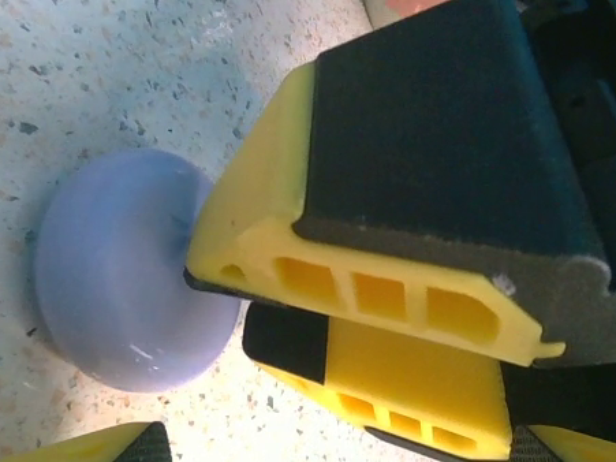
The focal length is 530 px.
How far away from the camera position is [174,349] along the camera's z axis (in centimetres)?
10.4

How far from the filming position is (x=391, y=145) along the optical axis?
2.80 inches

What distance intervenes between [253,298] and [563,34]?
7.1 cm

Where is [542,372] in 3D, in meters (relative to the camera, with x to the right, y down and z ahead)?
(0.048, 0.029, 0.106)

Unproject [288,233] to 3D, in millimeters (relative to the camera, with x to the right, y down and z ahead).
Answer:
(-2, 0, 71)

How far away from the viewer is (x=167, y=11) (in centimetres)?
14.9

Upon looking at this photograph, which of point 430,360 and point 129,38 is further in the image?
point 129,38

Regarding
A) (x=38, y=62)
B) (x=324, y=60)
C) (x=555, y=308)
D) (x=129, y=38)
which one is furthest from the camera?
(x=129, y=38)

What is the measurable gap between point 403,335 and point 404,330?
0.124ft

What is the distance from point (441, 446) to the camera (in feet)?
0.371

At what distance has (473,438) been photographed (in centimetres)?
10.5

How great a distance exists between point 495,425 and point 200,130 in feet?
0.355

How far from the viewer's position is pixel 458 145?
6.8 cm

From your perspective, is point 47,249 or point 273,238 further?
point 47,249

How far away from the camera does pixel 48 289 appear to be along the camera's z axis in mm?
93

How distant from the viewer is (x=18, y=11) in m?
0.107

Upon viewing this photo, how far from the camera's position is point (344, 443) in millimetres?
204

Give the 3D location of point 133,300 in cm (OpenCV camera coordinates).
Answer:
(-3.1, 1.3, 9.7)

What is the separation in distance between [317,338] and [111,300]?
0.046 m

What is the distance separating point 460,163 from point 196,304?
0.066m

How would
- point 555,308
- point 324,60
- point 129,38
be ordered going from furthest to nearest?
point 129,38, point 324,60, point 555,308

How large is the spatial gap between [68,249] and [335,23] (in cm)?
21.2

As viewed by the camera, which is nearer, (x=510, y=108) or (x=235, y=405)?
(x=510, y=108)
